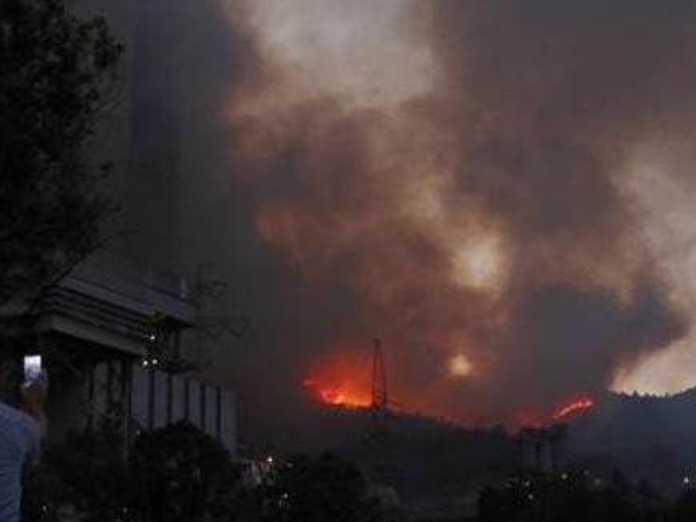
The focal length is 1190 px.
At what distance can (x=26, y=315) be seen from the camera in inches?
1065

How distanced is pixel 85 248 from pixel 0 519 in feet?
69.7

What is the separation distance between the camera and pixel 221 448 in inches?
2791

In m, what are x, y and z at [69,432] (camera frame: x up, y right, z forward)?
(-10.80, -17.47, 73.74)

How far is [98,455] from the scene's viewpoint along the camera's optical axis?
6820cm

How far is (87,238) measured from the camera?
24791mm

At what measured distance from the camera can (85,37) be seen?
2424 centimetres

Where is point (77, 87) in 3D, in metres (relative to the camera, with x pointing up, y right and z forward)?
(3.56, -5.54, 24.25)

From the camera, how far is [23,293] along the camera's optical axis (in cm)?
2728

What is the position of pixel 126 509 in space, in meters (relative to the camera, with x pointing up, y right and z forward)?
(-14.03, -12.49, 66.08)

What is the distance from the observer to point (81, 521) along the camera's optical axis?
6851 cm

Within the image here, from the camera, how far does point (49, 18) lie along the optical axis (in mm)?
23629

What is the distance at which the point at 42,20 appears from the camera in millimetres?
23421
